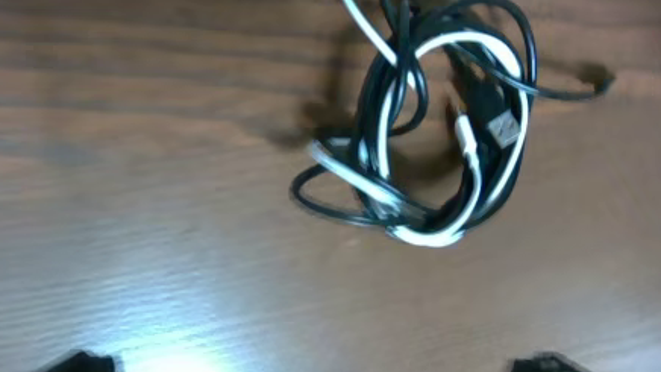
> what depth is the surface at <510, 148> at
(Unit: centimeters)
24.1 cm
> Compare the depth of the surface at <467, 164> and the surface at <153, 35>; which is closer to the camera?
The surface at <153, 35>
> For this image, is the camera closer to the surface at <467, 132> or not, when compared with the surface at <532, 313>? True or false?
True
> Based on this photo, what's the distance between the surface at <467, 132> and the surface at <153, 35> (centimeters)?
14.8 cm
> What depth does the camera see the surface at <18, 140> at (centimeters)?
18.2 cm
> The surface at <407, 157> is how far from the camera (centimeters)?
25.1 cm
